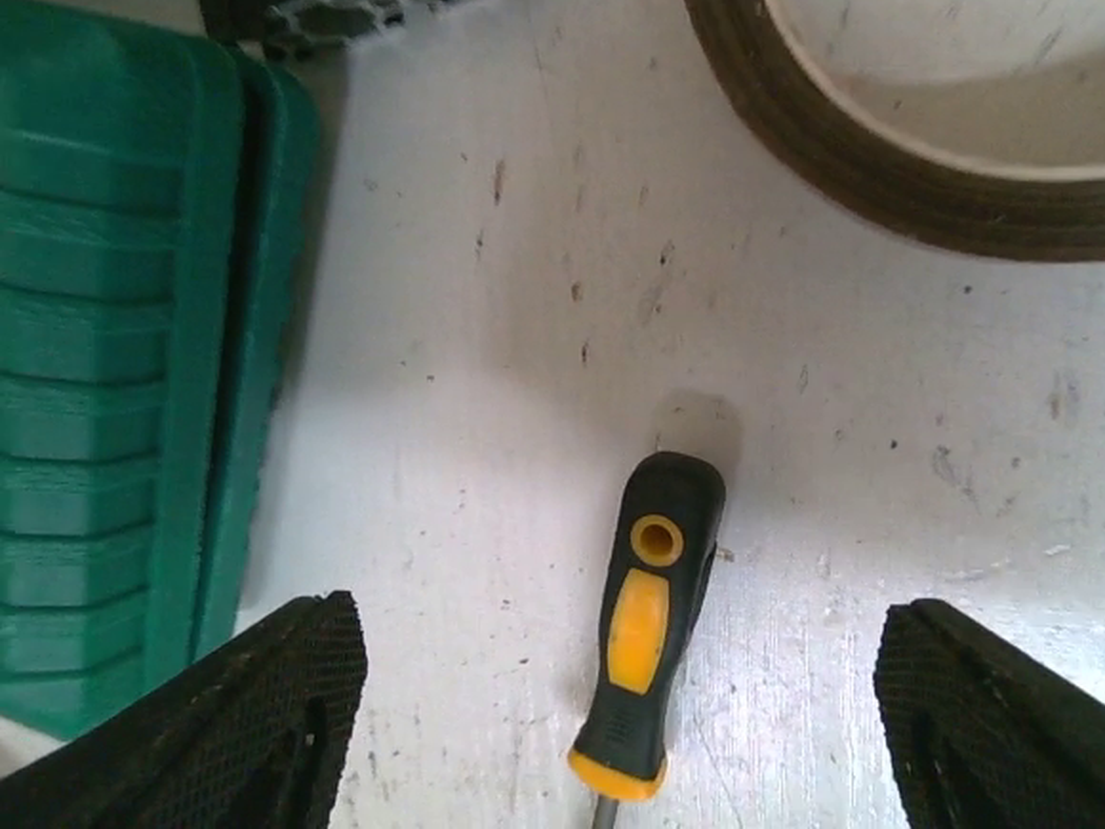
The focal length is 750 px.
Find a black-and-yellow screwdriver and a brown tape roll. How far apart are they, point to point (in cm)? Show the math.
Black-and-yellow screwdriver: pixel (648, 650), depth ≈ 11.8 cm
Brown tape roll: pixel (951, 124), depth ≈ 10.7 cm
Gap in the image plane ≈ 9.1 cm
Depth gap = 11.8 - 10.7 = 1.1 cm
Distance = √(gap in the image plane² + depth gap²) = √(9.1² + 1.1²) = 9.2 cm
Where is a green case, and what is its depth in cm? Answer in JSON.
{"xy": [115, 353], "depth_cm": 11.2}
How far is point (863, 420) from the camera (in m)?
0.117
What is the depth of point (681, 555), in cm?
11.4
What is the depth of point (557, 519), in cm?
13.7
